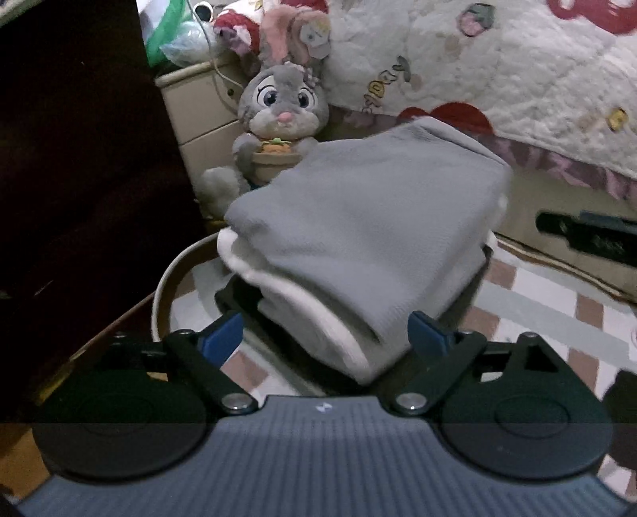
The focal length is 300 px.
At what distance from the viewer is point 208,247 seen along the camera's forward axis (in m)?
0.46

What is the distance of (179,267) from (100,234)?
5.29 inches

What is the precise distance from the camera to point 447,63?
411mm

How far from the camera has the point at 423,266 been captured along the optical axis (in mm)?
197

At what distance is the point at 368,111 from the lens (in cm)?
57.9

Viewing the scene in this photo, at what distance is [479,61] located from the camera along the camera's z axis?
369 mm

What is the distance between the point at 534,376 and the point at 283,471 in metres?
0.07

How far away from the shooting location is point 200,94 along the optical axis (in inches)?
22.11

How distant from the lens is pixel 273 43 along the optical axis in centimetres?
53.7

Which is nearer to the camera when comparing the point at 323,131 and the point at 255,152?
the point at 255,152

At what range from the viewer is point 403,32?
0.43 metres

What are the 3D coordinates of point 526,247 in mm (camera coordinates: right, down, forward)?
(417, 0, 493)

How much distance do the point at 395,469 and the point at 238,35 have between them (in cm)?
73.6

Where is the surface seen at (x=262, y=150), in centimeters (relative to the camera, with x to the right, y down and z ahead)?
(-11.5, -19.3, 55.7)

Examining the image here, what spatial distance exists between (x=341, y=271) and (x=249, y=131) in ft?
1.68

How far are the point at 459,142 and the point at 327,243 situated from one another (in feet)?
0.65

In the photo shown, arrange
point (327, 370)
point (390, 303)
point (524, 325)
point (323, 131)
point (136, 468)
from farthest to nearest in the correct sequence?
1. point (323, 131)
2. point (524, 325)
3. point (327, 370)
4. point (390, 303)
5. point (136, 468)

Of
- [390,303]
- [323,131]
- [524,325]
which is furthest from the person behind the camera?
[323,131]

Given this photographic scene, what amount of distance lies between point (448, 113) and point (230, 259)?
44.9 cm

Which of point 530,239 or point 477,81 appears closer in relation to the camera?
point 477,81

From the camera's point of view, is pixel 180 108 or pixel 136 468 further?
pixel 180 108

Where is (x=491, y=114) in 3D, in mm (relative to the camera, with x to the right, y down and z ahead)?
(292, -228, 406)

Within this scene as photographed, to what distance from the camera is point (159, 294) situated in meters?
0.39
